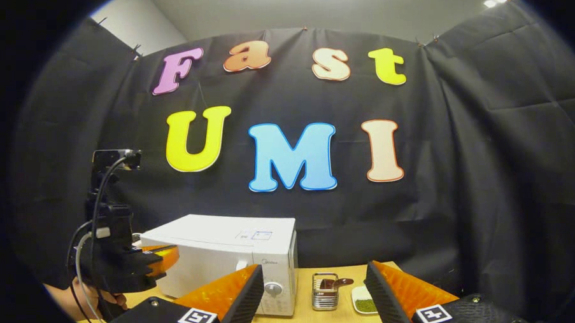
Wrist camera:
the surface at 146,155–the surface at 261,85 distance: 0.650 metres
range to the surface at 153,221: 0.767 metres
Euclidean the surface at 153,221–the surface at 318,48: 1.236 metres
the surface at 261,85 observed depth: 0.864 metres
more remote of the surface at 446,203 and the surface at 318,48: The surface at 318,48
